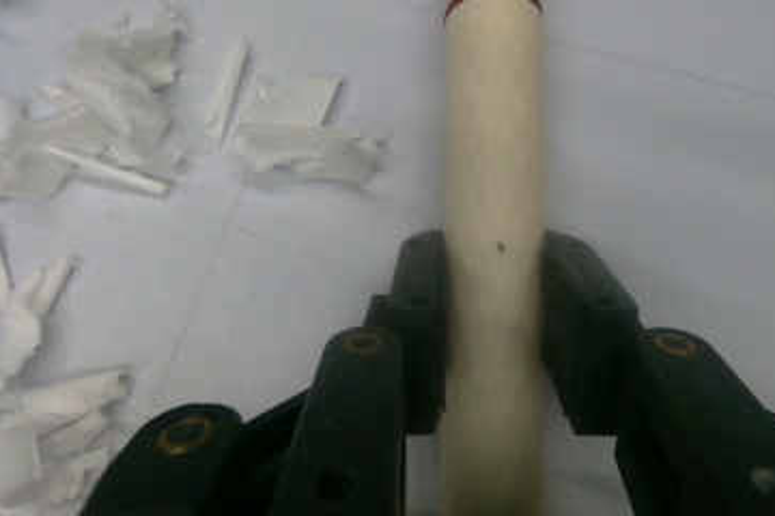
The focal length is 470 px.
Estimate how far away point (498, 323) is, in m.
0.085
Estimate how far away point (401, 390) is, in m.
0.064
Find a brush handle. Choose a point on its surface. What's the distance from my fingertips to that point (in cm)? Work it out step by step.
Where the fingertips would meet: pixel (490, 293), depth ~ 11.2 cm
Brush handle: pixel (494, 130), depth ~ 9.1 cm
Ahead = object depth - fingertip depth = 9.1 - 11.2 = -2.1 cm
Right of the fingertips ~ -0.1 cm
Down from the fingertips ~ -3.3 cm
Distance = sqrt(ahead**2 + right**2 + down**2) = sqrt((-2.1)**2 + (-0.1)**2 + (-3.3)**2) = 3.9 cm
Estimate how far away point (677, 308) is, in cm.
11.1
